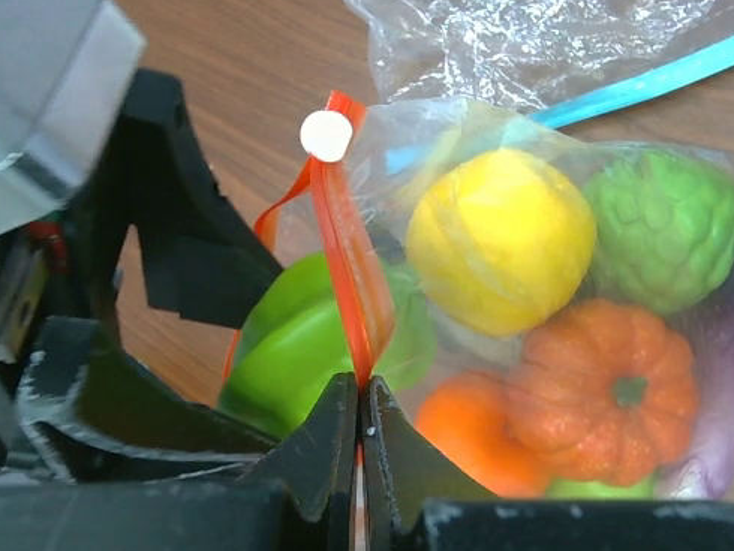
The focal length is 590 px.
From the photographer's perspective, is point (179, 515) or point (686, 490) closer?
point (179, 515)

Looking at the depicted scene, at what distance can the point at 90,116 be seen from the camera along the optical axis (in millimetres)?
96

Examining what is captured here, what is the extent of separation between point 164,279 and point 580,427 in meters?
0.170

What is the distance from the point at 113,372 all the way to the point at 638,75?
309mm

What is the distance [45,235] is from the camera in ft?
0.448

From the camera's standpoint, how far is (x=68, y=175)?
0.093 metres

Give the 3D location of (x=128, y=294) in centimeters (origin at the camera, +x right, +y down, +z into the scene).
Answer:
(-22.2, 1.8, 54.4)

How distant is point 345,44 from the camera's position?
0.431 meters

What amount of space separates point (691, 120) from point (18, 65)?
0.336 metres

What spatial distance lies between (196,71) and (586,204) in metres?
0.371

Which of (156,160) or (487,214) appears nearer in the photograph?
(156,160)

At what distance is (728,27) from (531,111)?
0.340 feet

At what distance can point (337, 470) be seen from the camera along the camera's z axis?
84 mm

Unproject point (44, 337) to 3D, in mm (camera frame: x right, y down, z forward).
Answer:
(-66, 13, 118)

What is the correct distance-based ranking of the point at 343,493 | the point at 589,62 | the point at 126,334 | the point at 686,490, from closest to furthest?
1. the point at 343,493
2. the point at 686,490
3. the point at 589,62
4. the point at 126,334

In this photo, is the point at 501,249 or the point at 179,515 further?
the point at 501,249

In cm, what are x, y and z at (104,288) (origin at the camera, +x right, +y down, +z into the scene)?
(-7.5, 0.4, 16.7)

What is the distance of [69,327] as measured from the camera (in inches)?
4.73

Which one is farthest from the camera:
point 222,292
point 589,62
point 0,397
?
point 589,62

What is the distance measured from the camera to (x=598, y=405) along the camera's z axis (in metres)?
0.233

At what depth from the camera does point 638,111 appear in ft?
1.111

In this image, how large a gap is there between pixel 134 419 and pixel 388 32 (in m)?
0.305

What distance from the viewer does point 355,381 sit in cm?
13.4
